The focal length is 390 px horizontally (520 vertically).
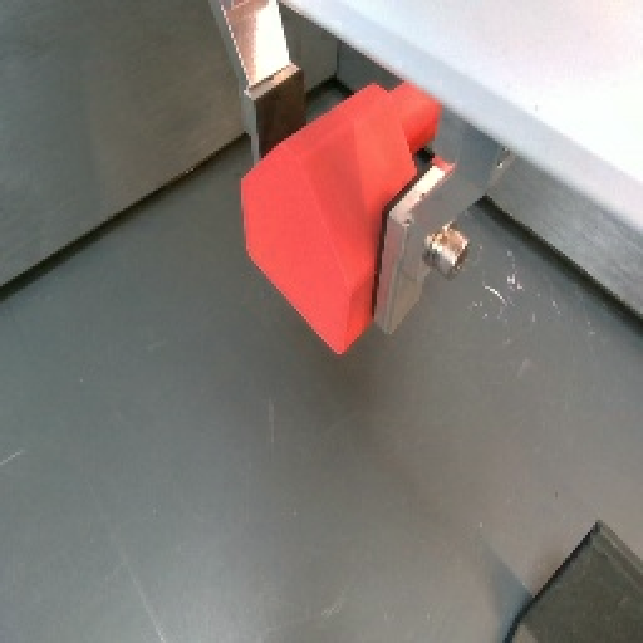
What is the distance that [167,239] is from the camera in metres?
0.234

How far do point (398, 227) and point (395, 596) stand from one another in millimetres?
112

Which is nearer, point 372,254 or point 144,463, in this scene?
point 372,254

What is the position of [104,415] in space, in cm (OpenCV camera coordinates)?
(-9.8, 3.3, 18.2)

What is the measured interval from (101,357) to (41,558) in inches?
2.78

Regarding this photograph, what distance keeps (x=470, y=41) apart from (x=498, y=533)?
155 millimetres

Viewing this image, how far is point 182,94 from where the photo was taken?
0.244 m

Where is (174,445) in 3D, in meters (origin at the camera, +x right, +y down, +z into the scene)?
(-0.064, 0.042, 0.178)

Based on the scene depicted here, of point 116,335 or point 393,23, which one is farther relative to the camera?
point 116,335

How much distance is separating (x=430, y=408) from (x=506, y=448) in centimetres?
3.7

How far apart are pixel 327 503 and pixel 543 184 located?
0.192 metres

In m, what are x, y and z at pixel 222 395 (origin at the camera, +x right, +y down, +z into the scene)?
(-0.045, 0.027, 0.190)

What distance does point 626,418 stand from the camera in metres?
0.195

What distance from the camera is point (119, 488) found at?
0.168 m

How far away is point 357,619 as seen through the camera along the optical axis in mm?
151

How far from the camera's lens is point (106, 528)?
0.161m

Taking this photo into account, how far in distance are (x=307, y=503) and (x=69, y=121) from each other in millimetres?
198

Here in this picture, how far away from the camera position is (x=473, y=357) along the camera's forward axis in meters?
0.207

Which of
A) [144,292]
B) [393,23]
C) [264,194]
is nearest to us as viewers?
[393,23]

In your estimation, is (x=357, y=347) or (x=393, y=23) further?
(x=357, y=347)

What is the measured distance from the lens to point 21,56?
0.656 feet

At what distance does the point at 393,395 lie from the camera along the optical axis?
195mm

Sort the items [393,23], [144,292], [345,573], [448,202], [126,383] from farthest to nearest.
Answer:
1. [144,292]
2. [126,383]
3. [345,573]
4. [448,202]
5. [393,23]
